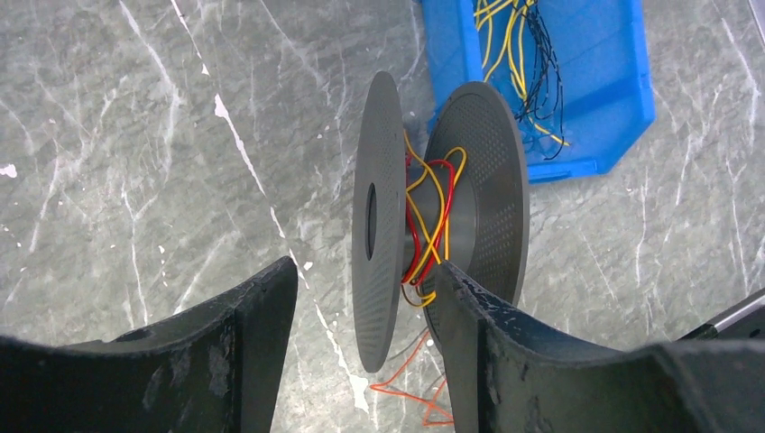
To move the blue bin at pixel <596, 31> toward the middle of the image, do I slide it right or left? left
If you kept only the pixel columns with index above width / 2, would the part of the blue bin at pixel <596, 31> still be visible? yes
